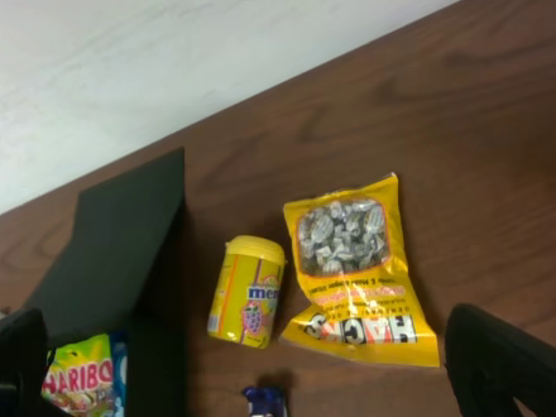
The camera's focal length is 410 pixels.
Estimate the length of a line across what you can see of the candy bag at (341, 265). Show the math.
True span ≈ 14.8 cm
Edge pixels: (324, 196), (365, 362)
Apparent span = √((365 - 324)² + (362 - 196)²) = 171 px
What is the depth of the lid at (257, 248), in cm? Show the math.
True span ≈ 5.0 cm
Edge pixels: (230, 242), (283, 254)
Apparent span = √((283 - 230)² + (254 - 242)²) = 54 px
Depth = focal length × true span / apparent span = 410 × 5.0 / 54 = 38.0 cm
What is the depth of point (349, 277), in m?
0.325
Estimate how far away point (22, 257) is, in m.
0.645
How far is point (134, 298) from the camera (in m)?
0.384
